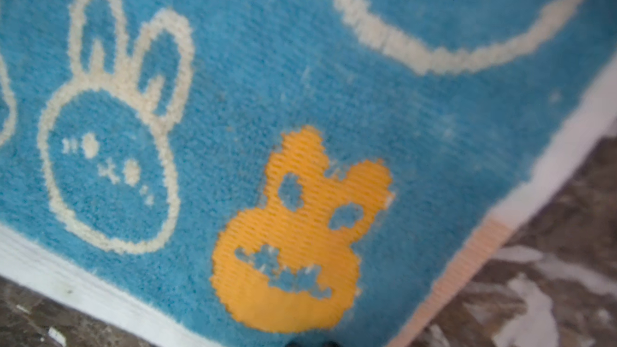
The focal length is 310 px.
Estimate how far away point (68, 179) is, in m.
0.093
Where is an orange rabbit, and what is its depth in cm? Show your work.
Location: (292, 241)
Edges: (244, 209), (360, 265)
Apparent size = sqrt((360 - 244)^2 + (265 - 209)^2) = 129 px
Physical size ≈ 3.4 cm
Distance from the camera = focal length * physical size / apparent size = 310 * 3.4 / 129 = 8.2 cm
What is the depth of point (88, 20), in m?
0.076
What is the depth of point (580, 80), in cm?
6.2
